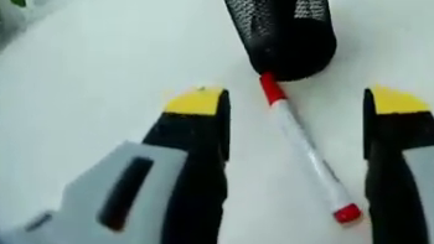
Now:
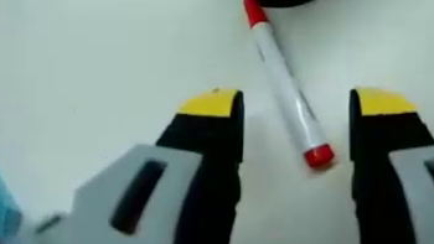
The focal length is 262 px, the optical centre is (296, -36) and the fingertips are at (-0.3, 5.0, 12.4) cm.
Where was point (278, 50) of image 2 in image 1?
[298, 124]
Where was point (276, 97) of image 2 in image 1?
[302, 167]
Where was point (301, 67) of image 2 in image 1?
[323, 137]
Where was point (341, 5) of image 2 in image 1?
[354, 65]
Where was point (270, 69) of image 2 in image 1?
[293, 143]
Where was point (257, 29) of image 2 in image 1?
[276, 106]
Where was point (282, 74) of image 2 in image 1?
[304, 148]
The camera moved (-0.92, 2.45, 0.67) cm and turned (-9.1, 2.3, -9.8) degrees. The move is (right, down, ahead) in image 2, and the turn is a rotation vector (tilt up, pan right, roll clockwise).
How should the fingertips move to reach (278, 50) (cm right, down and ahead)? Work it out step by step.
In image 1: (298, 124)
Lens distortion: too large to triangulate
Depth ~ 15.6 cm
Right of the camera ~ -1.1 cm
Down from the camera ~ 5.3 cm
Offset = (right, down, depth) - fingertips = (-1.1, 5.3, 15.6) - (-0.3, 5.0, 12.4) = (-0.8, 0.3, 3.2) cm
Is that point where the fingertips would close? no
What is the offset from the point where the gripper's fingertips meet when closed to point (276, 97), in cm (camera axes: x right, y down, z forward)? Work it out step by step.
In image 1: (302, 167)
Lens distortion: too large to triangulate
Depth ~ 13.8 cm
Right of the camera ~ -1.2 cm
Down from the camera ~ 7.7 cm
Offset = (right, down, depth) - fingertips = (-1.2, 7.7, 13.8) - (-0.3, 5.0, 12.4) = (-0.9, 2.7, 1.4) cm
Is that point where the fingertips would close? no
